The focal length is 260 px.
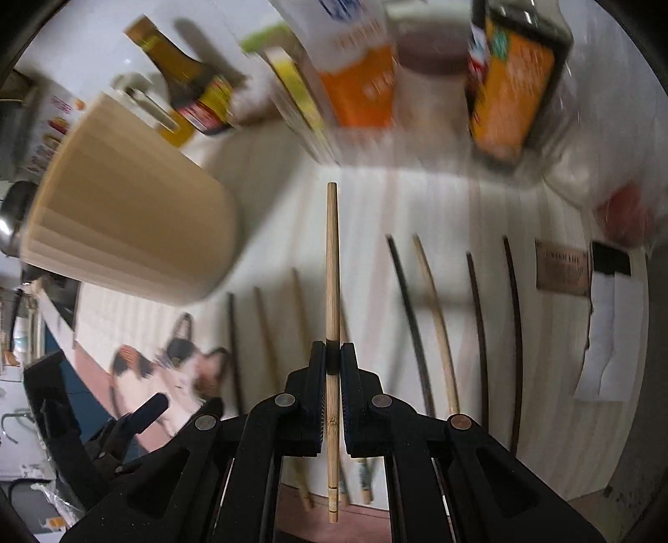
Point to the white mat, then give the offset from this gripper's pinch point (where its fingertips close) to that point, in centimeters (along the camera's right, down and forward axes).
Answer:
(418,201), offset (7.5, -11.1, 8.7)

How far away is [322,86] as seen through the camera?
0.16 metres

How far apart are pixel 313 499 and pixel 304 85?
36.3 cm

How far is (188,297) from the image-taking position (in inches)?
9.04

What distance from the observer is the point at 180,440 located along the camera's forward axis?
0.05 meters

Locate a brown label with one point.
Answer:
[562, 267]

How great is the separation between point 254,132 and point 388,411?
347 mm

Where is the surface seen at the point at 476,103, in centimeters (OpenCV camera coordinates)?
(11.4, -14.5, 14.6)

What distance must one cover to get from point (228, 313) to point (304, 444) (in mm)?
203

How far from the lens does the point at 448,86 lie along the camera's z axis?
0.415 feet

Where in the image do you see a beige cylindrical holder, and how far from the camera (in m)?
[125, 201], 0.123 m

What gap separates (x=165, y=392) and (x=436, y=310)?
0.32 m

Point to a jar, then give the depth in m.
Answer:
(431, 87), 0.133 m

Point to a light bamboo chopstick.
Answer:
[332, 259]

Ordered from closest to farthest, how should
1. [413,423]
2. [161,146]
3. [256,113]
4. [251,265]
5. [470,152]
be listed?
[413,423] → [161,146] → [470,152] → [251,265] → [256,113]

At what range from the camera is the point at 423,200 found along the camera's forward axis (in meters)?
0.21

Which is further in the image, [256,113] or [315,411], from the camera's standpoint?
[256,113]

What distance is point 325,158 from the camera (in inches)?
9.41

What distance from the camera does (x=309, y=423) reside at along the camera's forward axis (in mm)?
71

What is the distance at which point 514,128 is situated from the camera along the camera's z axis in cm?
13.5

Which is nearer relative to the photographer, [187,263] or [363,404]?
[363,404]

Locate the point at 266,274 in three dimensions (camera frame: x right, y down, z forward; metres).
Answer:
(-0.064, -0.009, 0.239)
